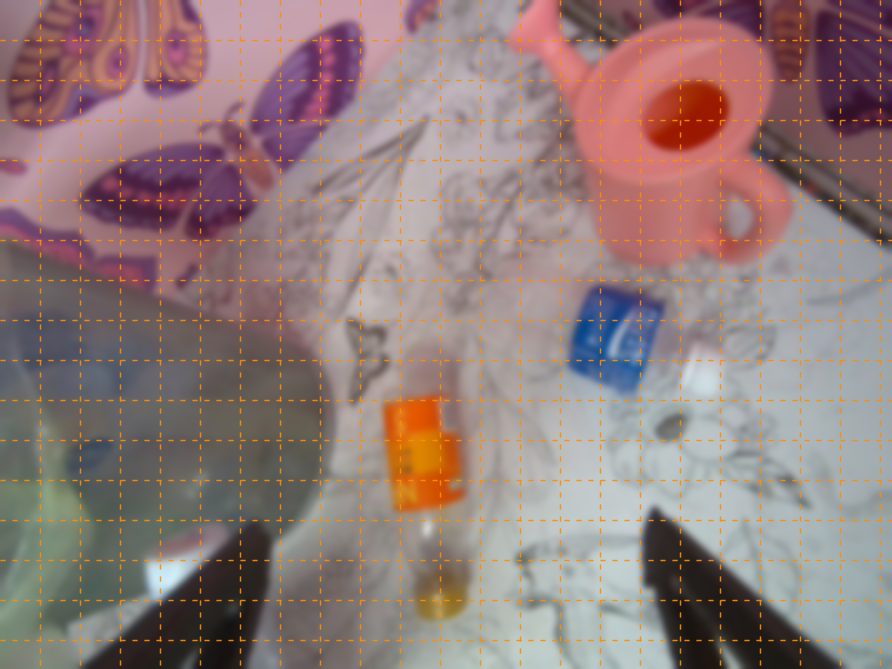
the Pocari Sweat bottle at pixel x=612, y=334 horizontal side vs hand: right
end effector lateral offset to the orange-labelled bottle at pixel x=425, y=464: 2.5 cm to the left
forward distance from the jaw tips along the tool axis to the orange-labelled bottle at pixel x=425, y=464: 15.4 cm
